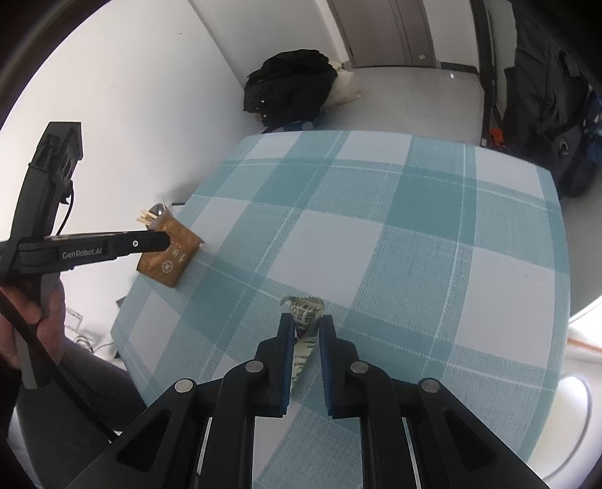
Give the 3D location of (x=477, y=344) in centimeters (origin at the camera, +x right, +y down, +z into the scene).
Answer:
(10.1, 4.9, 10.3)

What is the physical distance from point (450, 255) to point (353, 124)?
1.15 metres

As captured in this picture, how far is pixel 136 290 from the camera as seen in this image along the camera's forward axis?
250 mm

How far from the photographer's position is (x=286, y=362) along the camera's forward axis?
0.268ft

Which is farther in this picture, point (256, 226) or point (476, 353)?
point (256, 226)

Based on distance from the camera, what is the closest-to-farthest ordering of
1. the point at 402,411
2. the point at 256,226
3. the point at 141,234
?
the point at 402,411, the point at 141,234, the point at 256,226

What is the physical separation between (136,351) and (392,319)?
266 mm

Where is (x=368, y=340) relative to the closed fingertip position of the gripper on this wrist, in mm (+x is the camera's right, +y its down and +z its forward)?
(37, 12, 3)

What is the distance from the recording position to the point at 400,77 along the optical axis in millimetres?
1277

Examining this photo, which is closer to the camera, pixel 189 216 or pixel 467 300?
pixel 467 300

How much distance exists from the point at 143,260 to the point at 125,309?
0.13 metres

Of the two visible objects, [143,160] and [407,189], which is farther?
[143,160]

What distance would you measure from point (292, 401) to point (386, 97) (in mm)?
1570

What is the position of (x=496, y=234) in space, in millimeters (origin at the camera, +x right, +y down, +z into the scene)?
(139, -20, 128)

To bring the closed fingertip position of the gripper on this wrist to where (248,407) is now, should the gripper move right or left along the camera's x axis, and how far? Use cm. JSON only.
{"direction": "left", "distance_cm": 1.9}

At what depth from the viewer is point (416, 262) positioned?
0.477ft

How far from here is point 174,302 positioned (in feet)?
0.69

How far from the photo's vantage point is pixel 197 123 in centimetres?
83.1

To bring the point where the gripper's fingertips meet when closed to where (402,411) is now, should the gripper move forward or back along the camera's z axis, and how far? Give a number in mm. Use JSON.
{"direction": "back", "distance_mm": 69}

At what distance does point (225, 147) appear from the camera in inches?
39.38

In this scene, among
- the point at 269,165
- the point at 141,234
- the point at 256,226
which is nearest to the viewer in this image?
the point at 141,234

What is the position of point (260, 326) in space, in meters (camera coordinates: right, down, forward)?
(-0.034, 0.048, 0.164)

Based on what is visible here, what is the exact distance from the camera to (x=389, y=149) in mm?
209

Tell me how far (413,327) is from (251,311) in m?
0.12

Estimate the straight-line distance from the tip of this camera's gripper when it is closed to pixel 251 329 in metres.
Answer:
0.06

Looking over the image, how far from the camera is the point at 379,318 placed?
137 mm

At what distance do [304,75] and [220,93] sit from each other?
41.2 cm
